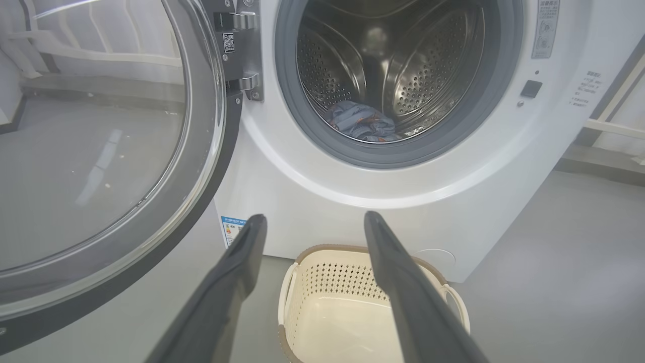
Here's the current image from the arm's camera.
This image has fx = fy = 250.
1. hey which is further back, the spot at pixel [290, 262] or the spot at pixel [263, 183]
the spot at pixel [290, 262]
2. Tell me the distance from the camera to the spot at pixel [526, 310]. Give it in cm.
53.1 cm
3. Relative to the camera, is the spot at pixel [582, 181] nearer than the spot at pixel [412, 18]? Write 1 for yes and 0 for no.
0
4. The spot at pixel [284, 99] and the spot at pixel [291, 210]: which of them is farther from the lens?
the spot at pixel [291, 210]
